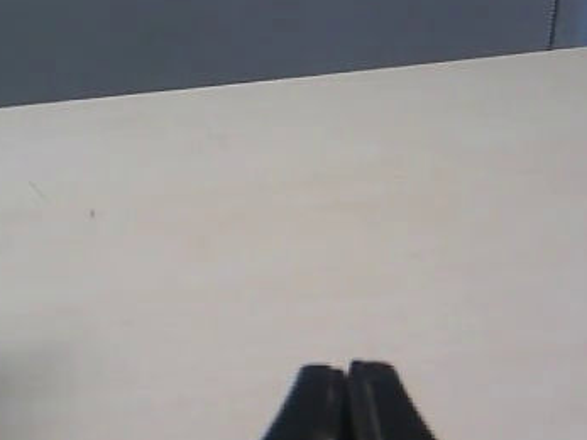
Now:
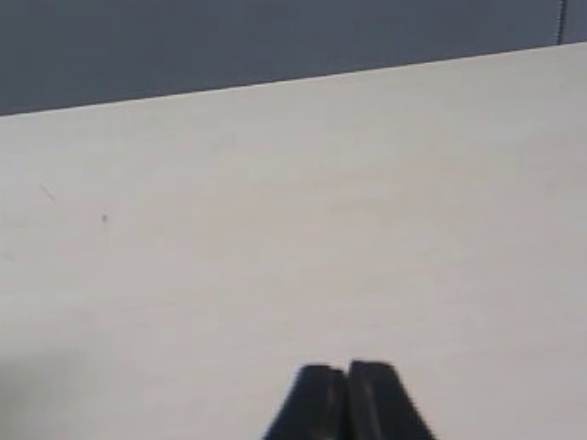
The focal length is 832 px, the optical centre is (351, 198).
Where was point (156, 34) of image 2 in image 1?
[148, 30]
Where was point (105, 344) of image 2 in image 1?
[93, 340]
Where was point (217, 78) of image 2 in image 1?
[208, 76]
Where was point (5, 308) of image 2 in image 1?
out of view
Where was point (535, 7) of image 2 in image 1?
[527, 12]
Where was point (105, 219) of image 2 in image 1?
[94, 214]
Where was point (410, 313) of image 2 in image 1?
[400, 315]
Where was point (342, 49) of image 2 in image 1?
[334, 50]
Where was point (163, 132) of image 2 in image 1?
[154, 129]
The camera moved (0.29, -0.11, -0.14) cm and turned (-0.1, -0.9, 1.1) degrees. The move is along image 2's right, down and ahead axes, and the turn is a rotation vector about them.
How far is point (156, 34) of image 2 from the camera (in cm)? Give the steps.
In image 1: (148, 30)
Lens distortion: small
Corrected for the turn = (148, 30) rotated by (0.1, 0.9, -1.1) degrees = (159, 33)
Shift in x = 159 - 156 = 3 px, too small to triangulate
Estimated depth: about 87.9 cm
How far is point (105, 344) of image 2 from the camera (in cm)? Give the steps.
In image 1: (93, 340)
Lens distortion: small
Corrected for the turn = (93, 340) rotated by (0.1, 0.9, -1.1) degrees = (110, 343)
Shift in x = 110 - 105 = 5 px, too small to triangulate
Estimated depth: about 41.4 cm
